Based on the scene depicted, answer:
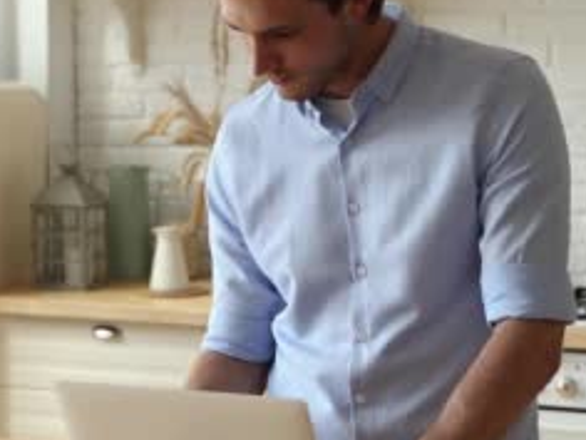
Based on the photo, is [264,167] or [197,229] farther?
[197,229]

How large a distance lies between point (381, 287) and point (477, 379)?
0.71ft

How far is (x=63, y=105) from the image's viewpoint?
5601 millimetres

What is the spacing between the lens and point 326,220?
111 inches

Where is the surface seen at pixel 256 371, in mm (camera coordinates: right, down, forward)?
(-54, 228, 2996)

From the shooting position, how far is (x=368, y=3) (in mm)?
2739

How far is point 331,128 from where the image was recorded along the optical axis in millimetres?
2837

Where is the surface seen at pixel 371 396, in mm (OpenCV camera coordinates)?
(110, 249, 2815)

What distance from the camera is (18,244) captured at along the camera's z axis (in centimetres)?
534

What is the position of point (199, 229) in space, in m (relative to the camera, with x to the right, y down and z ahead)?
(-0.25, 0.03, 5.36)

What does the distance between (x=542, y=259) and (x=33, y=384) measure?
102 inches

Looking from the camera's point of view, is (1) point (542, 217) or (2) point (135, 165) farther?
(2) point (135, 165)

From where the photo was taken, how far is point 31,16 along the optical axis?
18.2ft

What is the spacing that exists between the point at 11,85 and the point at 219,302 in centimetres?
248

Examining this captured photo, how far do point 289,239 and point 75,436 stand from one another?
0.54 metres

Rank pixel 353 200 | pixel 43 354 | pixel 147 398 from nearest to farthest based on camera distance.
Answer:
pixel 147 398 < pixel 353 200 < pixel 43 354

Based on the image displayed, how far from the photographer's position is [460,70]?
9.13 ft

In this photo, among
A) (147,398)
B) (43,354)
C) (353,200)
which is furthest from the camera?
(43,354)

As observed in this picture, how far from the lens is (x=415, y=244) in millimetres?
2759

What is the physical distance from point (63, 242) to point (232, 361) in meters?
2.28

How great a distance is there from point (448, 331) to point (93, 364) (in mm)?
2295

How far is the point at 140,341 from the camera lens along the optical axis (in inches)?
193
